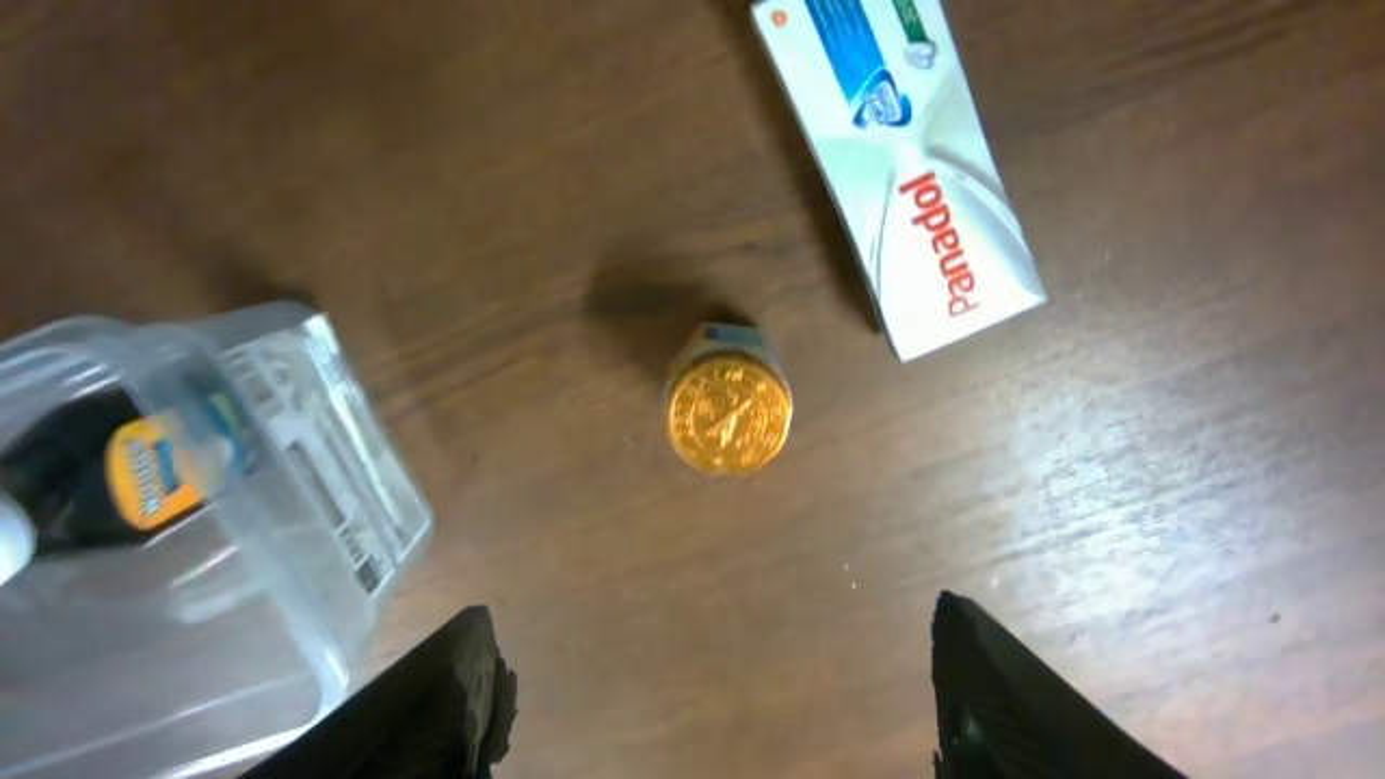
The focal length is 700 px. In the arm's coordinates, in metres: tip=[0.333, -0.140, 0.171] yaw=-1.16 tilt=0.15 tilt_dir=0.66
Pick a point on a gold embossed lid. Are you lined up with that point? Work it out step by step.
Gold embossed lid: at (728, 399)
Spot straight below the gripper: (703, 383)
Error right in the picture ~ 0.007 m
Error up in the picture ~ -0.005 m
Picture right, in the arm's axes = (cos(yaw), sin(yaw)) = (cos(-1.16), sin(-1.16)) = (0.399, -0.917)
Picture up, in the arm's axes = (-sin(yaw), cos(yaw)) = (0.917, 0.399)
Move = error right * picture right + error up * picture up = 0.007 * (0.399, -0.917) + (-0.005) * (0.917, 0.399) = (-0.002, -0.008) m
Target = tip + move = (0.333, -0.140) + (-0.002, -0.008) = (0.331, -0.148) m
Distance to move = sqrt((-0.002)**2 + (-0.008)**2) = 0.008 m
Lined up (within 0.02 m)? 0.008 < 0.02, so yes
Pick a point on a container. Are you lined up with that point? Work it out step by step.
Container: at (185, 639)
Spot straight below the gripper: (703, 383)
Error right in the picture ~ -0.201 m
Error up in the picture ~ -0.112 m
Picture right, in the arm's axes = (cos(yaw), sin(yaw)) = (cos(-1.16), sin(-1.16)) = (0.399, -0.917)
Picture up, in the arm's axes = (-sin(yaw), cos(yaw)) = (0.917, 0.399)
Move = error right * picture right + error up * picture up = -0.201 * (0.399, -0.917) + (-0.112) * (0.917, 0.399) = (-0.183, 0.140) m
Target = tip + move = (0.333, -0.140) + (-0.183, 0.140) = (0.150, 0.000) m
Distance to move = sqrt((-0.183)**2 + 0.140**2) = 0.230 m
Lined up (within 0.02 m)? 0.230 >= 0.02, so no
